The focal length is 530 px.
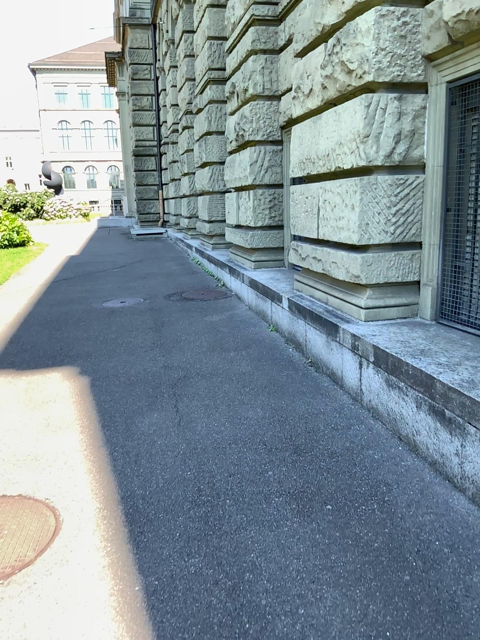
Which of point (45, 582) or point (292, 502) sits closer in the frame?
point (45, 582)

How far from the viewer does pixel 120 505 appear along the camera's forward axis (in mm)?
2508

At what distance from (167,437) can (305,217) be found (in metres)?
2.22

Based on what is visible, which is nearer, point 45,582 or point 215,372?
point 45,582

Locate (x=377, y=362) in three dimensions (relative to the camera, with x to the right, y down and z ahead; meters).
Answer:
(0.83, 0.30, 3.20)

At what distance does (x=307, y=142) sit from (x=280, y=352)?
175 cm

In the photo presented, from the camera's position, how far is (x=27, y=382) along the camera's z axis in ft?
13.8

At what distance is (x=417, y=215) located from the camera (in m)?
3.60

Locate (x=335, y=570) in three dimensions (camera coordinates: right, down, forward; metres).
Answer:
(0.36, 0.97, 2.00)

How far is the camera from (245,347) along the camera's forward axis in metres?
4.78

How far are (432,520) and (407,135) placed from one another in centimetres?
242

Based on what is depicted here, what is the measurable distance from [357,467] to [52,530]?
1479mm

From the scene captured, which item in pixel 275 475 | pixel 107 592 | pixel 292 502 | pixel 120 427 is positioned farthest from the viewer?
pixel 120 427

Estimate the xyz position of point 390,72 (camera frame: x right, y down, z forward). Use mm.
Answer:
(966, -1538, 3406)

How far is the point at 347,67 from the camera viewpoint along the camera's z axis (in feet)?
11.9

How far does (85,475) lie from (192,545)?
34.0 inches

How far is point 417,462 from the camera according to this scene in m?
2.75

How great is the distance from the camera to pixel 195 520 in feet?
7.73

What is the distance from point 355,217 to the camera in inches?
143

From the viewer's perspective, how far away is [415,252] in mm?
3668

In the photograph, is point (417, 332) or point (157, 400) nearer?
point (417, 332)

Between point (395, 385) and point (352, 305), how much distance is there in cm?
110

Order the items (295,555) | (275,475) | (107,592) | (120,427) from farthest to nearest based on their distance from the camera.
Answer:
(120,427), (275,475), (295,555), (107,592)
